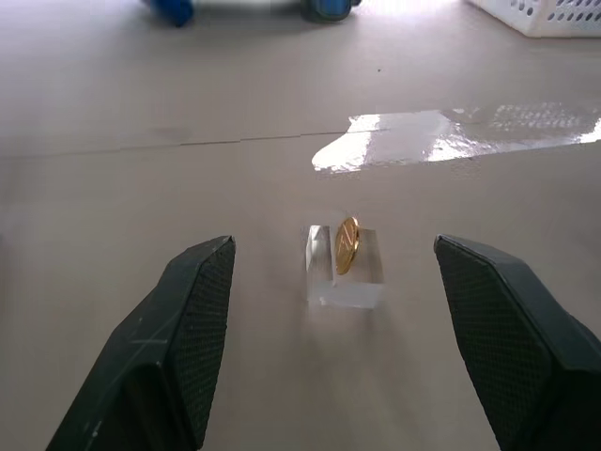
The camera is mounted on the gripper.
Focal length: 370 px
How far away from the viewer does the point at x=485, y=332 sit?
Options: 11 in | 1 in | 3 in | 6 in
3 in
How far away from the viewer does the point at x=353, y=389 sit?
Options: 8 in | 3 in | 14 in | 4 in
4 in
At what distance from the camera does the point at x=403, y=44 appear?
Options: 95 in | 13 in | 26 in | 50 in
13 in
